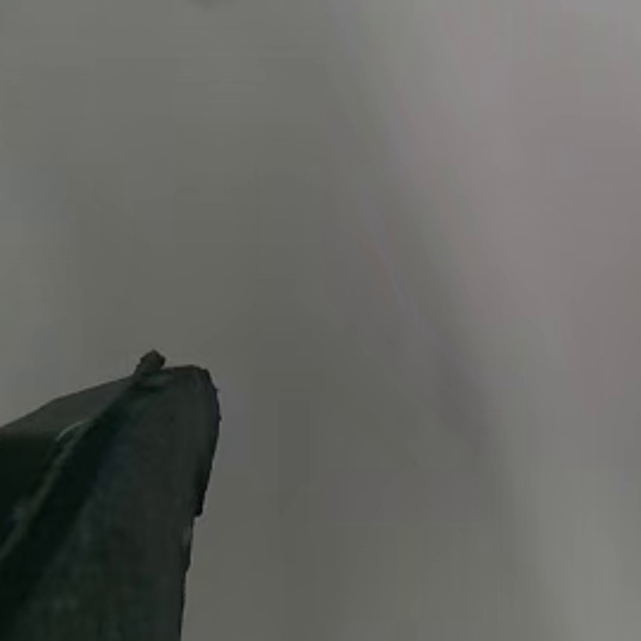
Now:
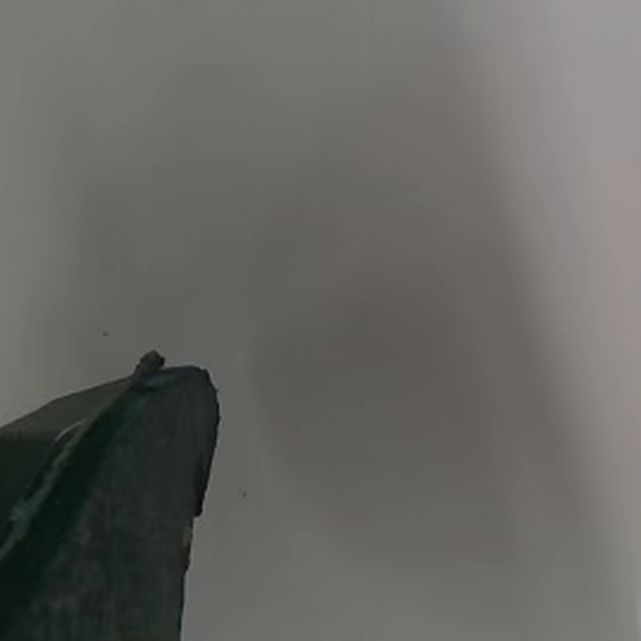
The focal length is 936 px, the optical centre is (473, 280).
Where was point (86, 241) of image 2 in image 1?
[245, 263]
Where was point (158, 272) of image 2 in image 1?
[302, 286]
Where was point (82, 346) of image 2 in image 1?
[241, 348]
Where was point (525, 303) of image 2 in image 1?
[596, 300]
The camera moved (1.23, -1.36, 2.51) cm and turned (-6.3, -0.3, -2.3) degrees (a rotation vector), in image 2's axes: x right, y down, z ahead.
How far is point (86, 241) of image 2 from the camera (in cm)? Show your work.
In image 1: (245, 263)
Lens distortion: small
Corrected for the turn = (245, 263) rotated by (6.3, 0.3, 2.3) degrees = (251, 150)
Shift in x = 251 − 86 = 165 px
Pixels from centre = 251 − 473 = -222 px
Depth = (focal length × move right − pixels from centre × move ahead) ÷ shift = (936 × 1.23 − (-222) × 2.51) ÷ 165 = (1151.28 − (-557.22)) ÷ 165 = 1708.5 ÷ 165 = 10.4 cm
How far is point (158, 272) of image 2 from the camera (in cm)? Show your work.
In image 1: (302, 286)
Lens distortion: small
Corrected for the turn = (302, 286) rotated by (6.3, 0.3, 2.3) degrees = (308, 176)
Shift in x = 308 − 158 = 150 px
Pixels from centre = 308 − 473 = -165 px
Depth = (focal length × move right − pixels from centre × move ahead) ÷ shift = (936 × 1.23 − (-165) × 2.51) ÷ 150 = (1151.28 − (-414.15)) ÷ 150 = 1565.43 ÷ 150 = 10.4 cm
